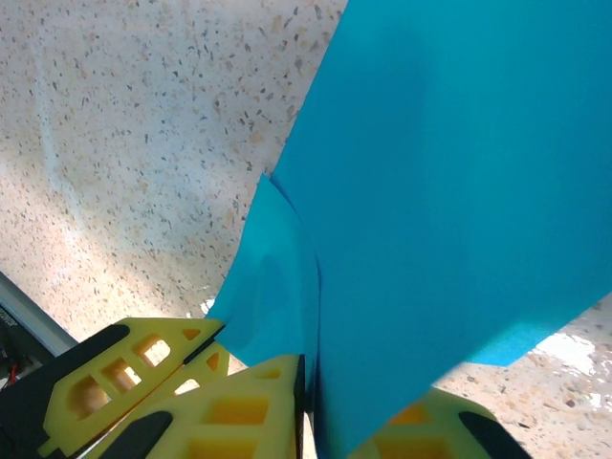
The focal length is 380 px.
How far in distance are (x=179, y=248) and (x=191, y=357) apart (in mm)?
60

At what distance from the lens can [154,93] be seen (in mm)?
152

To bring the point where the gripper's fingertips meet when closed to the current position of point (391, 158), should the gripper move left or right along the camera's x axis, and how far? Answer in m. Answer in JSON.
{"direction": "right", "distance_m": 0.021}

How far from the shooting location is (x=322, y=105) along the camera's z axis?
112 mm

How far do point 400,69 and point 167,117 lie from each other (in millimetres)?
99

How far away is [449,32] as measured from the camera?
8.5 centimetres

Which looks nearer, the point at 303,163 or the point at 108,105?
the point at 303,163

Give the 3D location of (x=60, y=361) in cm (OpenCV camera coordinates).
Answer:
(-7.4, 3.9, 11.1)

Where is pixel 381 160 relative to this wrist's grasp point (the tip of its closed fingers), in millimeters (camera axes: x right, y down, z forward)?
(19, -55, 9)

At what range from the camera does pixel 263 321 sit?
0.435 feet

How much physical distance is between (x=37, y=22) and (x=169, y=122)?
99mm

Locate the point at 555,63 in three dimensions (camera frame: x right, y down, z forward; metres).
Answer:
(0.048, -0.033, 0.072)

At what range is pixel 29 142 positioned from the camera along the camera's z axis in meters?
0.226

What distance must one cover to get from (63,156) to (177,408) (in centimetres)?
20.0

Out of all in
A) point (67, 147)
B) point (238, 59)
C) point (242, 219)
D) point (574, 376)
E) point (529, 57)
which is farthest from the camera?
point (67, 147)

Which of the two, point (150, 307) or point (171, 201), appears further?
point (150, 307)

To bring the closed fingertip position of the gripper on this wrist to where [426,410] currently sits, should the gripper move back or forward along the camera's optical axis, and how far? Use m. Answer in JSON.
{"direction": "back", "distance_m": 0.031}

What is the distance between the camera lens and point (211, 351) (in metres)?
0.138

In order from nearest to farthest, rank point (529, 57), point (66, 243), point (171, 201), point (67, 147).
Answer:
point (529, 57)
point (171, 201)
point (67, 147)
point (66, 243)

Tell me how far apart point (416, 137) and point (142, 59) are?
0.119 m

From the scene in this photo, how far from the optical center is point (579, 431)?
103 millimetres

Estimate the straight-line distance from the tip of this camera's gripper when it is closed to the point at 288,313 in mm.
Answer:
30

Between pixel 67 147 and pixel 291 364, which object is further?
pixel 67 147

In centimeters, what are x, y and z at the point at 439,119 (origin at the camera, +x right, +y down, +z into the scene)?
(3.1, -2.7, 8.8)

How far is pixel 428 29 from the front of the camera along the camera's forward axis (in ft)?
0.290

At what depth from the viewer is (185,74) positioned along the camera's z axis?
14.0 cm

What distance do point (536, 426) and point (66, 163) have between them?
0.811 ft
